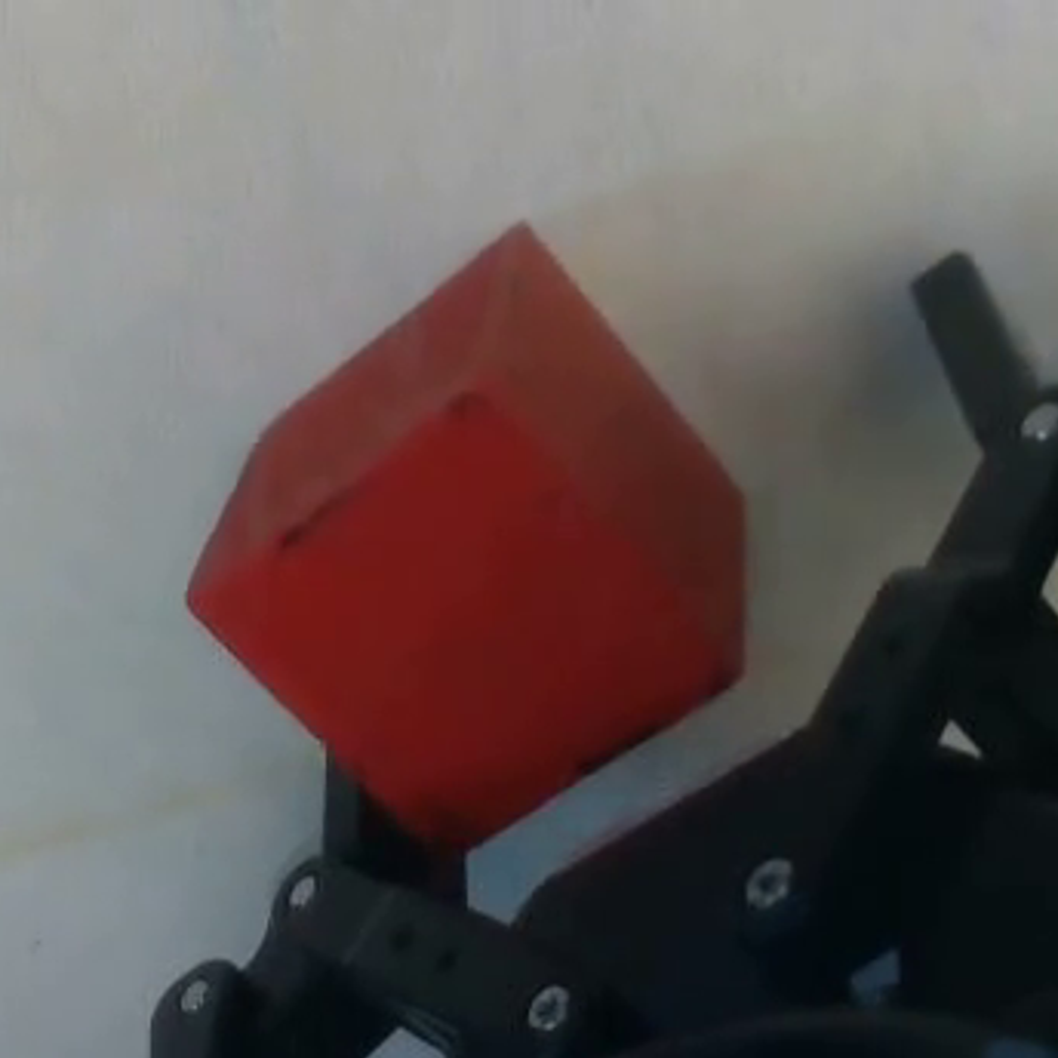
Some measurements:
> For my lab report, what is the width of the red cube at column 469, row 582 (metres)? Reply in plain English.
The true width of the red cube at column 469, row 582 is 0.065 metres.
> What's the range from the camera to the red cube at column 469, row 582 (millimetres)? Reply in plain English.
The red cube at column 469, row 582 appears at a camera distance of 216 millimetres.
